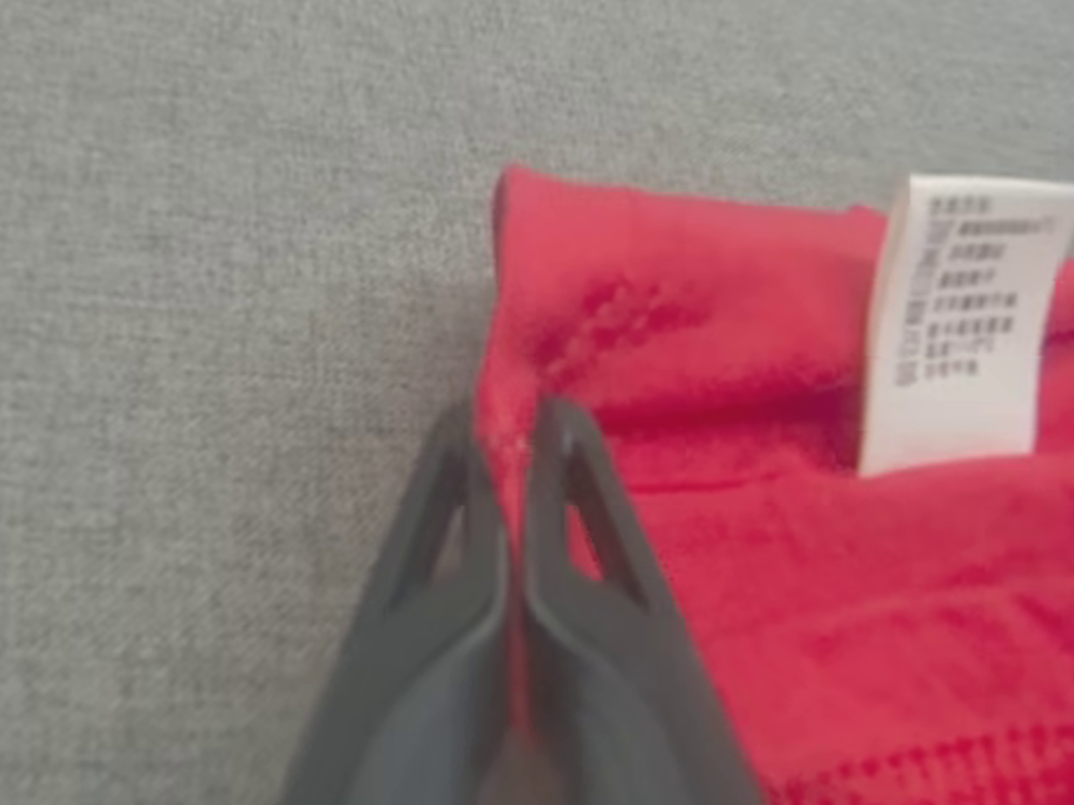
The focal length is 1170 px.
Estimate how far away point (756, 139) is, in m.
0.196
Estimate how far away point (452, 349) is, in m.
0.143
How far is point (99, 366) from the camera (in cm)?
12.7
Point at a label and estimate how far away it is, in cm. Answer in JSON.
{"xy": [967, 317], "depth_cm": 11.9}
